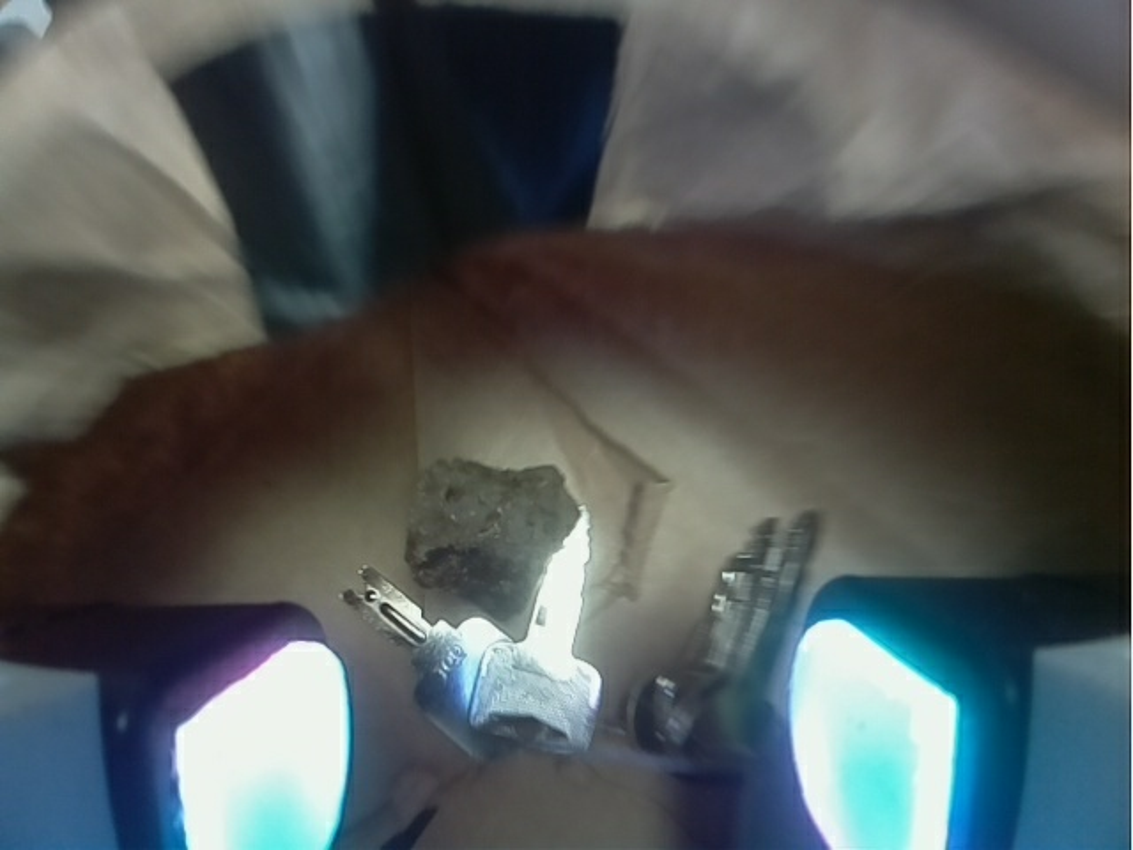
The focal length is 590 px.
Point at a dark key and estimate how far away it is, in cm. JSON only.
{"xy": [744, 611], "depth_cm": 12.8}
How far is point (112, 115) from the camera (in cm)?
4.1
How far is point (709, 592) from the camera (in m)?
0.13
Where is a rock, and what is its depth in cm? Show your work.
Position in the image: (487, 526)
Endpoints: (408, 532), (562, 545)
Apparent size = sqrt((562 - 408)**2 + (545 - 532)**2) = 155 px
Real size ~ 3.1 cm
Distance = focal length * real size / apparent size = 590 * 3.1 / 155 = 11.8 cm
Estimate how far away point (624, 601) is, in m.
0.13
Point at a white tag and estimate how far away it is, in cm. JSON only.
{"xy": [514, 682], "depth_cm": 12.2}
